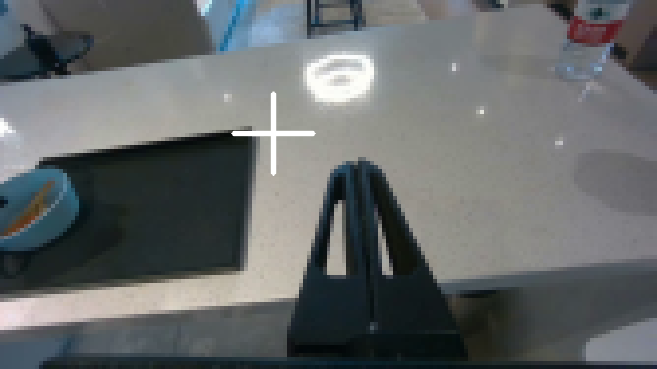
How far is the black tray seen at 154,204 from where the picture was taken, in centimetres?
The camera is 45.6 centimeters from the black tray seen at 154,204.

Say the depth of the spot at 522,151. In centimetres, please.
43.8 centimeters or so.

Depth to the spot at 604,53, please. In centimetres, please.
Maybe 48.4 centimeters.

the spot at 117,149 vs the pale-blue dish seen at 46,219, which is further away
The spot at 117,149 is the farther one.

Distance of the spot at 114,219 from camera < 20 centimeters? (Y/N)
N

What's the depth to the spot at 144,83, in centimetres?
About 69.2 centimeters.

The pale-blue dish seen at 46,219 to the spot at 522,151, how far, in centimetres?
I get 62.8 centimeters.

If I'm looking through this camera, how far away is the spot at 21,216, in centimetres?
Around 45.0 centimeters.

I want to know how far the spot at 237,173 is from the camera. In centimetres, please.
The camera is 47.2 centimeters from the spot at 237,173.

